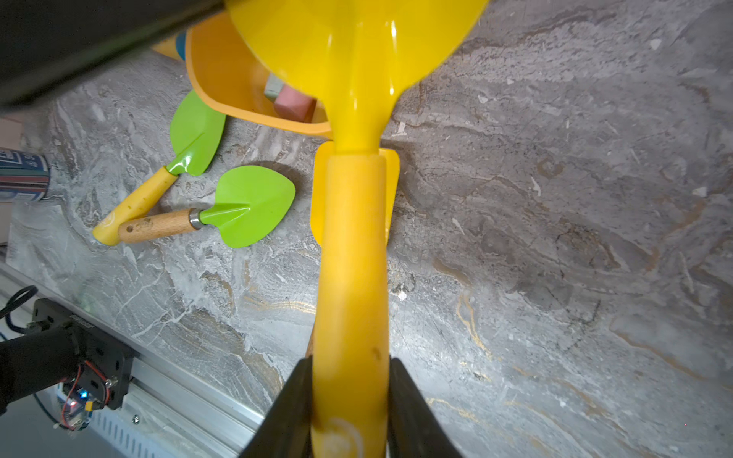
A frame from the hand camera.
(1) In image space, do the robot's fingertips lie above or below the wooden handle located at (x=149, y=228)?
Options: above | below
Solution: below
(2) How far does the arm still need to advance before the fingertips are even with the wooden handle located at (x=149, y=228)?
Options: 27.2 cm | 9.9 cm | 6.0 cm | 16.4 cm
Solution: 16.4 cm
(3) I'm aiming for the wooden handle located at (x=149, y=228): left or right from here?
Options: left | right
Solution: left
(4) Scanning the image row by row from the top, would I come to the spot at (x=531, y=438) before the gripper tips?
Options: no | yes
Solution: no
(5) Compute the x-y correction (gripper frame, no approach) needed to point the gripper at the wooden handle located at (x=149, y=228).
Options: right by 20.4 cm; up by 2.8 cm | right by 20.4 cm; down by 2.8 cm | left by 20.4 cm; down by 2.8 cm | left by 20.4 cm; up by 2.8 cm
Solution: left by 20.4 cm; down by 2.8 cm
